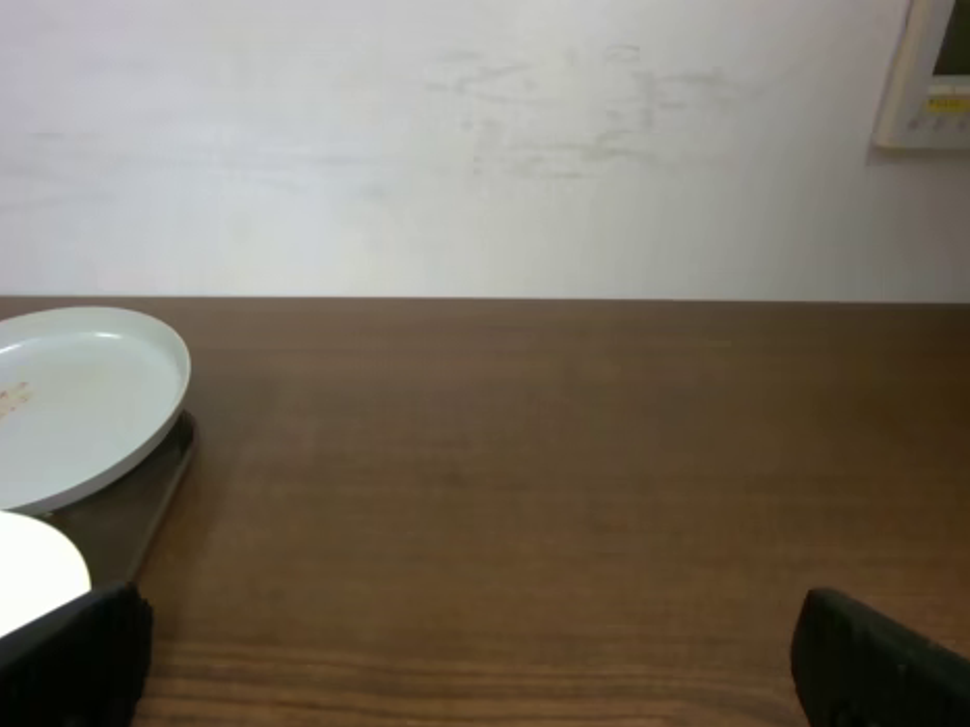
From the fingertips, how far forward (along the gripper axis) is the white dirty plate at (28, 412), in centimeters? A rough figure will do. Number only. 30
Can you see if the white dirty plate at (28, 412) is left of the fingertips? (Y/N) Y
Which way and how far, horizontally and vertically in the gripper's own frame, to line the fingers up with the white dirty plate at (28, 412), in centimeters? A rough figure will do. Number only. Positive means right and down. [-28, 13]
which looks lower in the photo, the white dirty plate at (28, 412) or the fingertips the fingertips
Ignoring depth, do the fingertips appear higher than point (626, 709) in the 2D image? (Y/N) Y
